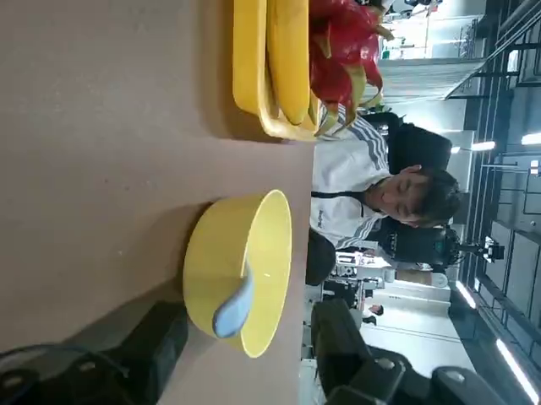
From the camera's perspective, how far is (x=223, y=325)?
0.140 meters

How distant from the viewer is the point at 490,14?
5305 millimetres

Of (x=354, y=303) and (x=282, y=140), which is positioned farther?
(x=354, y=303)

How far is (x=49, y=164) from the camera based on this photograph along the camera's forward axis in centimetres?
11.9

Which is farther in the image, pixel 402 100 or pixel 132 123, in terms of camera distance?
pixel 402 100

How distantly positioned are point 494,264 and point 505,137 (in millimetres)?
2206

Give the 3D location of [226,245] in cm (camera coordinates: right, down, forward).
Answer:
(-2.7, 2.3, 19.3)

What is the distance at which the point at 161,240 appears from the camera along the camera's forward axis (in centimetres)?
18.7

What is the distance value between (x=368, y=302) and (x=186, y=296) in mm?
6619

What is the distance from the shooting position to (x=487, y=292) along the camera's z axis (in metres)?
5.606

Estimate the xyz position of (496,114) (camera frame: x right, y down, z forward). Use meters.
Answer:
(3.828, -1.575, 5.549)

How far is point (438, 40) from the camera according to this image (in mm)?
5548

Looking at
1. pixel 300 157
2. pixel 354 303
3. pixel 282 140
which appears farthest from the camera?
pixel 354 303

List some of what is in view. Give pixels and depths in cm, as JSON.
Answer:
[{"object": "yellow rectangular fruit tray", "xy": [247, 68], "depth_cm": 24.3}, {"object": "pale spoon", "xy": [234, 310], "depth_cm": 14.6}, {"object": "yellow bowl", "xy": [222, 258], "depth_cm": 19.1}, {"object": "person", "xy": [372, 196], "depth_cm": 101.6}]

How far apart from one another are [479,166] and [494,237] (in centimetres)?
127.0

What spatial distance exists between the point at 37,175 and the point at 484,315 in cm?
663.7

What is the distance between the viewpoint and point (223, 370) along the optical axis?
289mm

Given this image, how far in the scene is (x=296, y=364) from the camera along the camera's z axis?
2.051 ft
